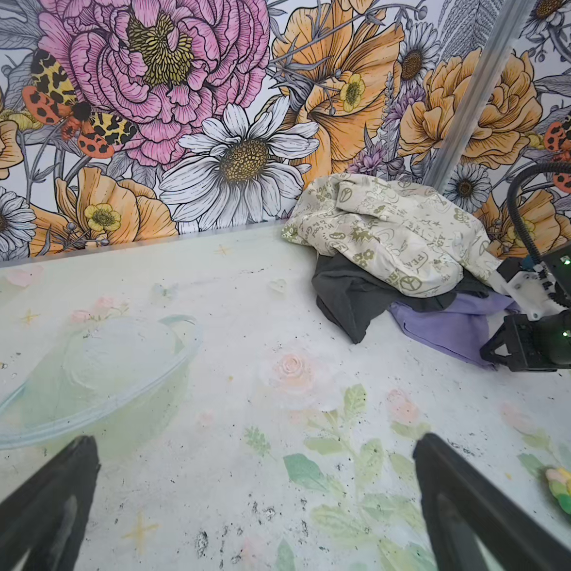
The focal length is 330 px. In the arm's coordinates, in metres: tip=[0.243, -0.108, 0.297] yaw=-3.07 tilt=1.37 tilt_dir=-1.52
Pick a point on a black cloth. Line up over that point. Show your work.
Black cloth: pixel (348, 301)
Where the gripper would land: below the picture
Error right in the picture ≈ 0.171 m
Error up in the picture ≈ 0.324 m
Picture right, in the arm's axes = (cos(yaw), sin(yaw)) = (cos(-3.07), sin(-3.07)) = (-0.997, -0.072)
Picture up, in the arm's axes = (-sin(yaw), cos(yaw)) = (0.072, -0.997)
Move = error right × picture right + error up × picture up = 0.171 × (-0.997, -0.072) + 0.324 × (0.072, -0.997) = (-0.147, -0.335) m
New position = tip + move = (0.243, -0.108) + (-0.147, -0.335) = (0.096, -0.443) m
Distance to move = √((-0.147)² + (-0.335)²) = 0.366 m
Already lined up (within 0.02 m)? 0.366 ≥ 0.02, so no
